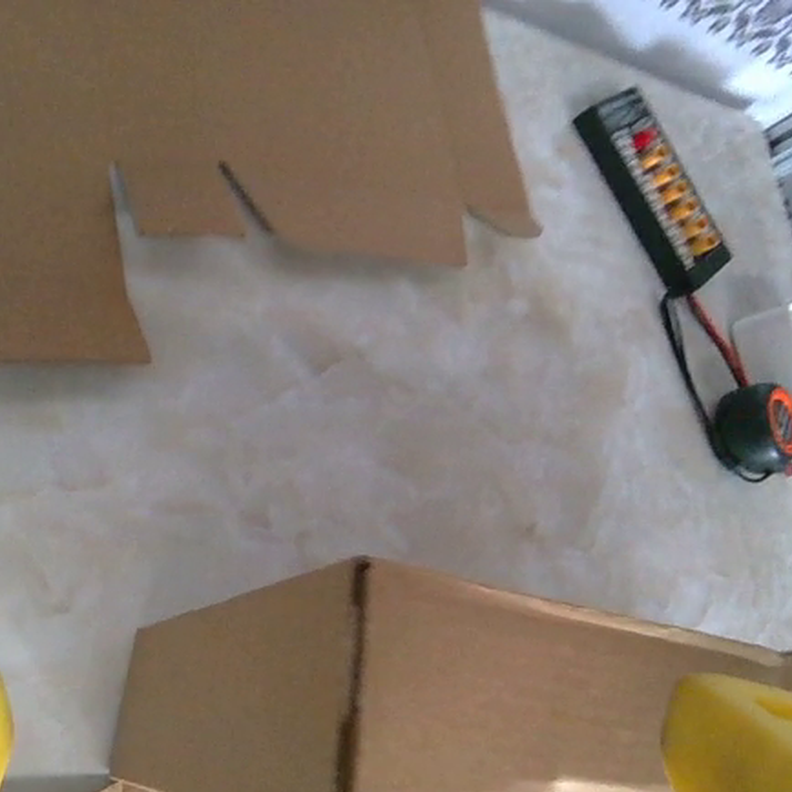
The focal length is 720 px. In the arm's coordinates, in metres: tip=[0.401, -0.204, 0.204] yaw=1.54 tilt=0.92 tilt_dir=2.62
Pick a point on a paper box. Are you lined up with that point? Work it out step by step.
Paper box: pixel (353, 694)
Where the gripper would land, going straight down: (43, 689)
Offset right in the picture ≈ 0.026 m
Offset up in the picture ≈ 0.001 m
Picture right, in the arm's axes = (cos(yaw), sin(yaw)) = (cos(1.54), sin(1.54)) = (0.031, 1.000)
Picture up, in the arm's axes = (-sin(yaw), cos(yaw)) = (-1.000, 0.031)
Move = offset right · picture right + offset up · picture up = 0.026 · (0.031, 1.000) + 0.001 · (-1.000, 0.031) = (0.000, 0.026) m
Goal = tip + move = (0.401, -0.204) + (0.000, 0.026) = (0.401, -0.178) m
Length of the move = √(0.000² + 0.026²) = 0.026 m
Lined up (within 0.02 m)? 0.026 ≥ 0.02, so no
